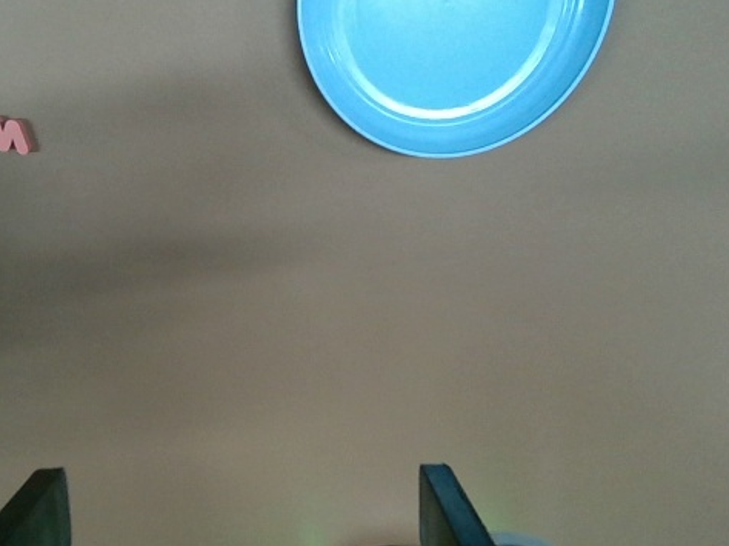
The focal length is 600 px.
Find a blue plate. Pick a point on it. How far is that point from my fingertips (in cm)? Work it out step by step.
Where the fingertips would meet: at (245, 474), depth ≈ 16.4 cm
Blue plate: at (457, 2), depth ≈ 38.2 cm
Forward = object depth − fingertip depth = 38.2 − 16.4 = 21.8 cm
Right of the fingertips ≈ 12.2 cm
Down from the fingertips ≈ -22.5 cm
Total distance = √(forward² + right² + down²) = √(21.8² + 12.2² + (-22.5)²) = 33.6 cm
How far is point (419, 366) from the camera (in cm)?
50.4
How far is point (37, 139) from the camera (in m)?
0.43
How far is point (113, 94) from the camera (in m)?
0.41
